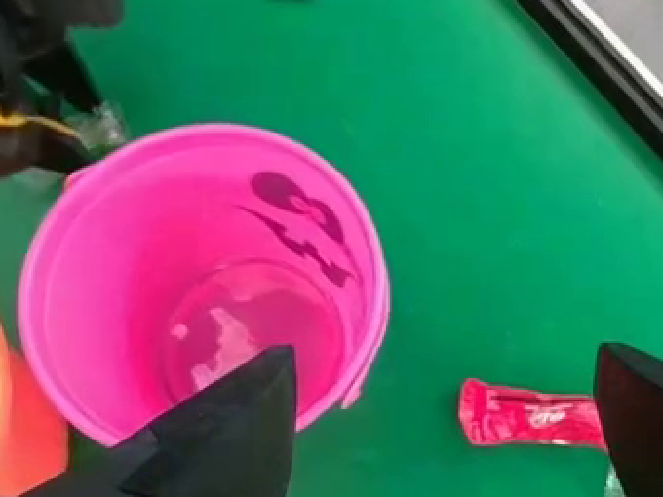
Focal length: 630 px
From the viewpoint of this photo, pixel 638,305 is 36.8 cm away.
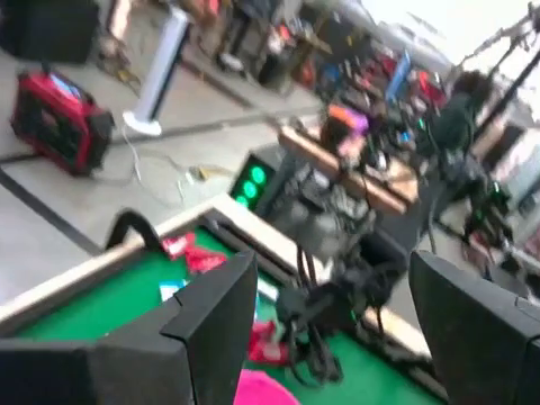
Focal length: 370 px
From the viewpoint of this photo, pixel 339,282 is 45.8 cm away.
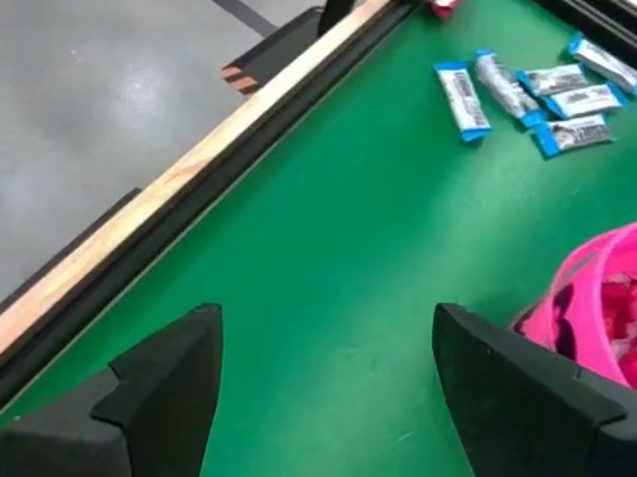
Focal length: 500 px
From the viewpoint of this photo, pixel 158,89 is 144.8 cm away.
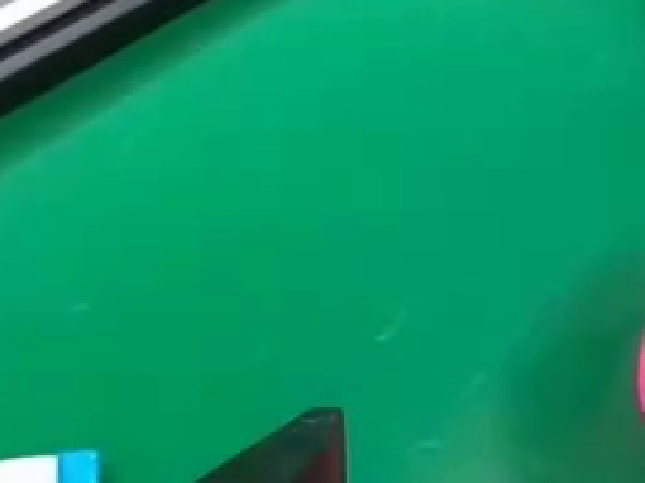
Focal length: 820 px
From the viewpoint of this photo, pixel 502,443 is 29.8 cm away.
